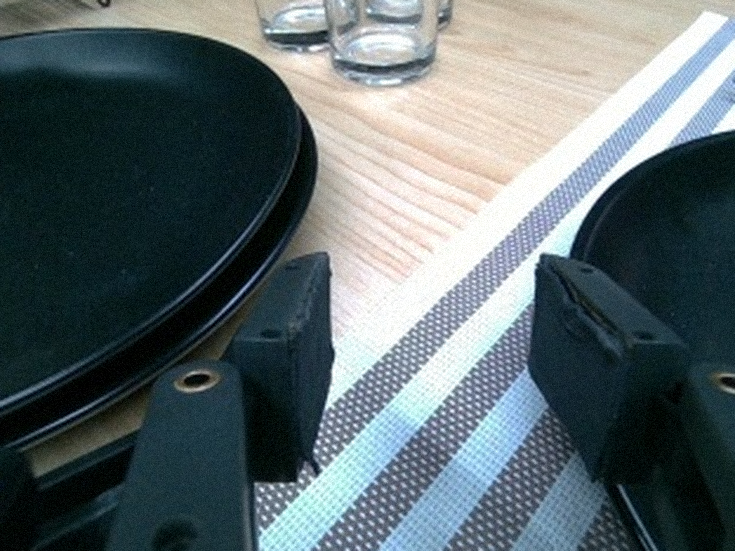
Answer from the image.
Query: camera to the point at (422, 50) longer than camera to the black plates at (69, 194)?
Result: Yes.
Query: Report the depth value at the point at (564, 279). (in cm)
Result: 9.2 centimeters.
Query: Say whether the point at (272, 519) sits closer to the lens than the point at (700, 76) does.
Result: Yes.
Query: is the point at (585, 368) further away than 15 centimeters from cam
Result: No.
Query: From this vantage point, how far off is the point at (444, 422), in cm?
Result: 13.5 centimeters.
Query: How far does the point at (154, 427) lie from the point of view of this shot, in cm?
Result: 6.1 centimeters.
